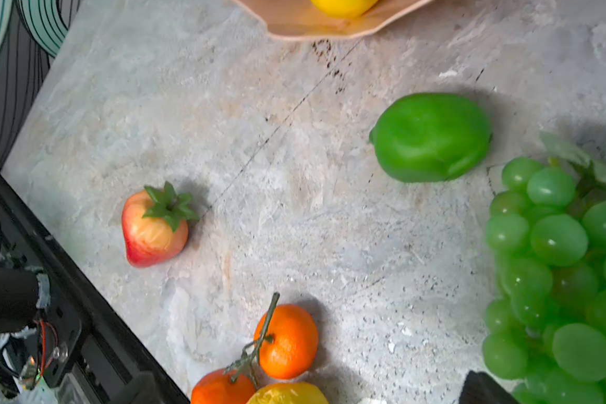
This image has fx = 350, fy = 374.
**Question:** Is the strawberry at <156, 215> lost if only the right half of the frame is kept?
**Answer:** yes

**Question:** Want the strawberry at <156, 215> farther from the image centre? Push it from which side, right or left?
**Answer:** right

